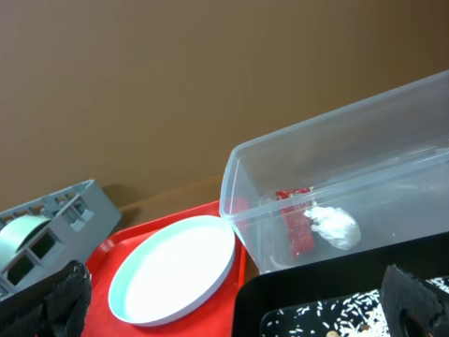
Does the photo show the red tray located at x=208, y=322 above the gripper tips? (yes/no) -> no
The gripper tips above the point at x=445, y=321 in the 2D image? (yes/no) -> yes
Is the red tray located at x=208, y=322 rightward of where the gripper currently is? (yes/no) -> no
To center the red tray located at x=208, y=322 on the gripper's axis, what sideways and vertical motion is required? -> left: 0.030 meters, down: 0.211 meters
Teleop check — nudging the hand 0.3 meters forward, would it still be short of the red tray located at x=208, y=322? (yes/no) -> no
